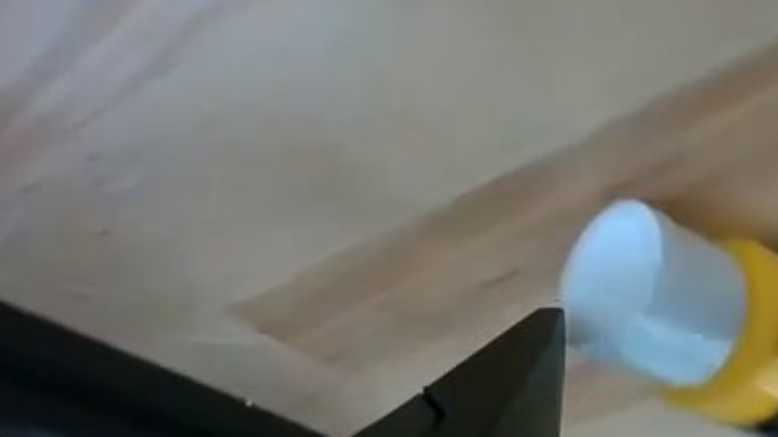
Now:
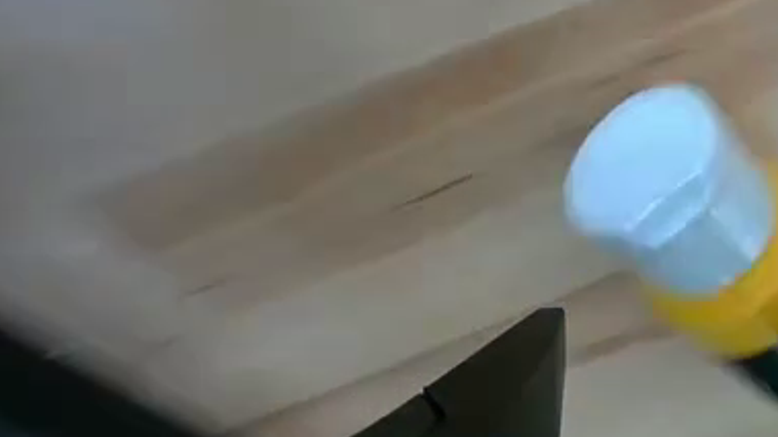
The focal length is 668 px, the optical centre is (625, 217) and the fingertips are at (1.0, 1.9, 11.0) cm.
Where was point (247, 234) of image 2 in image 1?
[353, 322]
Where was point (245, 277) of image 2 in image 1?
[359, 350]
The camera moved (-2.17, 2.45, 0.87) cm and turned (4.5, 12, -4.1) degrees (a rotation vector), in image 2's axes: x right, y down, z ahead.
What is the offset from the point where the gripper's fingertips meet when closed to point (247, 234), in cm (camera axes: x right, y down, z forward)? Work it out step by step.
In image 1: (353, 322)
Lens distortion: small
Without the rotation = (353, 322) rotated by (-4.5, -12, 4.1) degrees = (155, 365)
Shift in y = 365 - 234 = 131 px
Pixels from centre = 365 - 217 = 148 px
Depth = (focal length * move down - pixels from centre * move ahead) / shift = (668 * 2.45 - 148 * 0.87) / 131 = (1636.6 - 128.76) / 131 = 1507.84 / 131 = 11.5 cm
Right of the camera = (x - centre x) * depth / focal length = (247 - 625) * 11.5 / 668 = -6.5 cm
Down from the camera = (y - centre y) * depth / focal length = (234 - 217) * 11.5 / 668 = 0.3 cm
From the fingertips = (right, down, depth) - fingertips = (-6.5, 0.3, 11.5) - (1.0, 1.9, 11.0) = (-7.5, -1.6, 0.5) cm
Between the fingers? no
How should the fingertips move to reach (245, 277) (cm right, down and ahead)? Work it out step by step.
In image 1: (359, 350)
Lens distortion: small
Without the rotation = (359, 350) rotated by (-4.5, -12, 4.1) degrees = (159, 397)
Shift in y = 397 - 277 = 120 px
Pixels from centre = 397 - 217 = 180 px
Depth = (focal length * move down - pixels from centre * move ahead) / shift = (668 * 2.45 - 180 * 0.87) / 120 = (1636.6 - 156.6) / 120 = 1480 / 120 = 12.3 cm
Right of the camera = (x - centre x) * depth / focal length = (245 - 625) * 12.3 / 668 = -7.0 cm
Down from the camera = (y - centre y) * depth / focal length = (277 - 217) * 12.3 / 668 = 1.1 cm
From the fingertips = (right, down, depth) - fingertips = (-7.0, 1.1, 12.3) - (1.0, 1.9, 11.0) = (-8.0, -0.8, 1.3) cm
Between the fingers? no
